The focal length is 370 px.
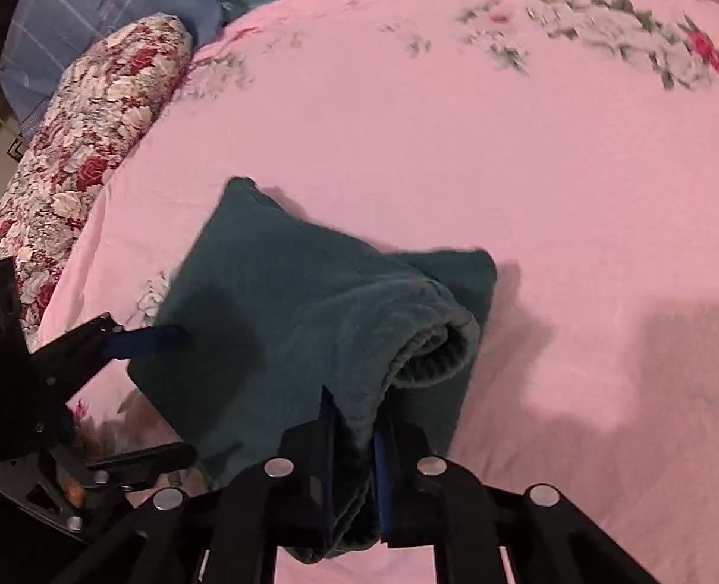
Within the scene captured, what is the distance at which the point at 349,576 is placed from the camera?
13.5 centimetres

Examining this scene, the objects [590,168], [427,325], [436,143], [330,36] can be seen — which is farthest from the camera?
[330,36]

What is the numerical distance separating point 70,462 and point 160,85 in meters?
0.770

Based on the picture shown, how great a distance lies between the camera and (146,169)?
0.501 m

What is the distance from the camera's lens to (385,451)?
8.7 cm

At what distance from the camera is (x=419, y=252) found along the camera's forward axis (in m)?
0.201

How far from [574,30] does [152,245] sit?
1.688 feet

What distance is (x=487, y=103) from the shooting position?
0.823ft

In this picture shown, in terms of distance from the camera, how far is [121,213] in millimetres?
470

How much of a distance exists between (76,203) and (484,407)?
71.2cm

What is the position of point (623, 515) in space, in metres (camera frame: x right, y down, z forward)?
(0.114, 0.095, 0.104)

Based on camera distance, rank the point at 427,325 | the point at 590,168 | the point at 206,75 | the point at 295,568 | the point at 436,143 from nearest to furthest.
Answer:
1. the point at 427,325
2. the point at 295,568
3. the point at 590,168
4. the point at 436,143
5. the point at 206,75

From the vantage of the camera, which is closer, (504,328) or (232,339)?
(504,328)

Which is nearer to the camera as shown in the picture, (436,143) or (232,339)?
(232,339)

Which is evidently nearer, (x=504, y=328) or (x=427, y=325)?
(x=427, y=325)

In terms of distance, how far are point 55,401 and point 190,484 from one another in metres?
0.102

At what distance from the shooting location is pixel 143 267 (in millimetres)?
356

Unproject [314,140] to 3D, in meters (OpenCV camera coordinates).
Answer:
(-0.042, -0.142, 0.319)

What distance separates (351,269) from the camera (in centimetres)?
19.7

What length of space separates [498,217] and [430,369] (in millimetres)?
116

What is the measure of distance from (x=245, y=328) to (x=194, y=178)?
27.7 cm

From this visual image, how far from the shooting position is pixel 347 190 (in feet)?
0.879

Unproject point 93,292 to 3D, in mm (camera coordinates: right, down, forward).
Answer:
(-355, -2, 395)
